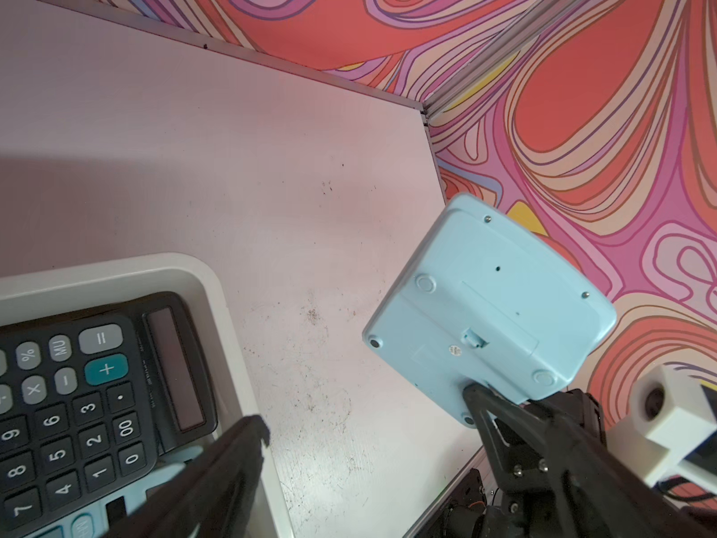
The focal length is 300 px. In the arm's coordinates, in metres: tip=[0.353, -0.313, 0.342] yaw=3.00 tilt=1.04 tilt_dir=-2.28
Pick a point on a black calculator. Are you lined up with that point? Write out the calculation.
Black calculator: pixel (76, 409)
Where the gripper would land if lowered straight down: (230, 402)
Offset right in the image ≈ -0.086 m
Offset up in the image ≈ -0.002 m
Image right, in the arm's axes = (cos(yaw), sin(yaw)) = (cos(3.00), sin(3.00)) = (-0.990, 0.141)
Image up, in the arm's axes = (-sin(yaw), cos(yaw)) = (-0.141, -0.990)
Move = offset right × image right + offset up × image up = -0.086 × (-0.990, 0.141) + (-0.002) × (-0.141, -0.990) = (0.085, -0.010) m
Goal = tip + move = (0.353, -0.313) + (0.085, -0.010) = (0.438, -0.323) m
Length of the move = √(0.085² + (-0.010)²) = 0.086 m
Lined up (within 0.02 m)? 0.086 ≥ 0.02, so no
